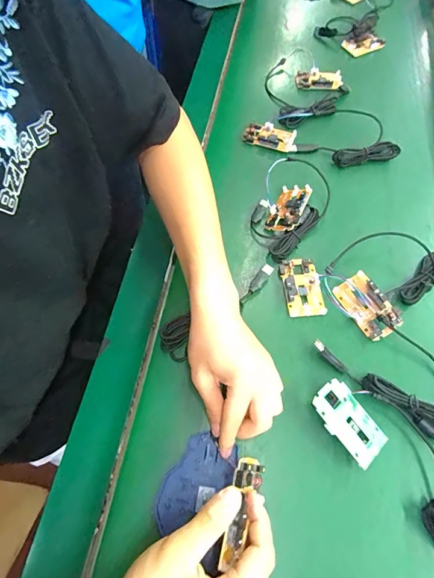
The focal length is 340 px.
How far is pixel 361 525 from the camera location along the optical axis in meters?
0.323

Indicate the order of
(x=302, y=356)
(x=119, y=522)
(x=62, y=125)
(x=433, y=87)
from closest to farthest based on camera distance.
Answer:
(x=62, y=125) < (x=119, y=522) < (x=302, y=356) < (x=433, y=87)

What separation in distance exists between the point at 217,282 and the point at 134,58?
23.5 centimetres

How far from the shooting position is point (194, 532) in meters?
0.244

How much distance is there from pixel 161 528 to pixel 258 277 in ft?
0.917

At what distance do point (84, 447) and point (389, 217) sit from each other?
48.9 cm

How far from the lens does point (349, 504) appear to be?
0.329m

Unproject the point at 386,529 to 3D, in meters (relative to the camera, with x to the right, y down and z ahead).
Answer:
(0.161, 0.228, 0.321)

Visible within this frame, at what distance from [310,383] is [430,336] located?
156 millimetres

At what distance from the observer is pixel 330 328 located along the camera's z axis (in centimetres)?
40.9

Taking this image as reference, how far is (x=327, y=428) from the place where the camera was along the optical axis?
13.34 inches

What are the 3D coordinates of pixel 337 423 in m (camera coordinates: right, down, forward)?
(0.121, 0.135, 0.339)

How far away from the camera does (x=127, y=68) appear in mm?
321

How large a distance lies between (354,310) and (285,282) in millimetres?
90

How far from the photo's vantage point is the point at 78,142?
0.308m

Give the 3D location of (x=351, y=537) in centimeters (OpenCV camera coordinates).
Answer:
(12.6, 23.3, 31.8)

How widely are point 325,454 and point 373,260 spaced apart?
0.271m

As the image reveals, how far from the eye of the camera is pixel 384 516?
326mm

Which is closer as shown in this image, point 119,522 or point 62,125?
point 62,125

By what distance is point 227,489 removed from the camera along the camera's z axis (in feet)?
0.892

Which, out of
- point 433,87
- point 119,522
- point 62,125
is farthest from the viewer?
point 433,87

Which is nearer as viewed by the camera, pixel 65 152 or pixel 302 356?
pixel 65 152
